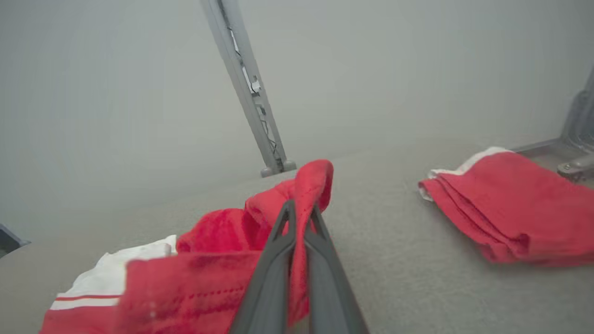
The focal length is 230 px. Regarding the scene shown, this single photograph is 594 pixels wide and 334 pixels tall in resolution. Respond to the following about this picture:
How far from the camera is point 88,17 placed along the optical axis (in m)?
0.482

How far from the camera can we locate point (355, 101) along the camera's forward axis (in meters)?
0.640

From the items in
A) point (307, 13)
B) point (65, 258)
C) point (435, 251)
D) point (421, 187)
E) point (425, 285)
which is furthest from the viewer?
point (307, 13)

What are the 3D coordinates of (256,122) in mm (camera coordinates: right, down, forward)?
(-116, -181, 659)

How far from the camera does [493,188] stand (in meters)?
0.227

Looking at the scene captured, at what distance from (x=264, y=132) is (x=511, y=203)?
23.16 inches

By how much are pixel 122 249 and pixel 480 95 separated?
3.017ft

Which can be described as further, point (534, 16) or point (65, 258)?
point (534, 16)

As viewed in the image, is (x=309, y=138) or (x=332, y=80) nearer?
(x=332, y=80)

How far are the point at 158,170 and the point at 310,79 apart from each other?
0.527 meters

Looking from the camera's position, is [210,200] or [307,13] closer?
[210,200]

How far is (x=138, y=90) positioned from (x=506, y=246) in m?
0.755

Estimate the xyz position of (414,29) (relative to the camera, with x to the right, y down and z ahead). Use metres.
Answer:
(0.287, -0.380, 0.543)

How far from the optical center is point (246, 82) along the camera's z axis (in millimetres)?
599

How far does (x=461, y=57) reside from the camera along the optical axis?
1.901 ft

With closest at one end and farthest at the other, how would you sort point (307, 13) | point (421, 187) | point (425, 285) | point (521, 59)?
point (425, 285)
point (421, 187)
point (307, 13)
point (521, 59)

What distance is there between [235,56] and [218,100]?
0.386 ft

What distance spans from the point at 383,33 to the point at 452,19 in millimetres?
168

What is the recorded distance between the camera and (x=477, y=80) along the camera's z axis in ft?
2.009

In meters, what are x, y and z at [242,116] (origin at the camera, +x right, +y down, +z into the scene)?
(-0.153, -0.193, 0.641)

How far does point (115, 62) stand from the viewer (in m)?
0.537

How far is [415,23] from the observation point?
536 mm

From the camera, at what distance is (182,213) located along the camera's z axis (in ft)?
1.304
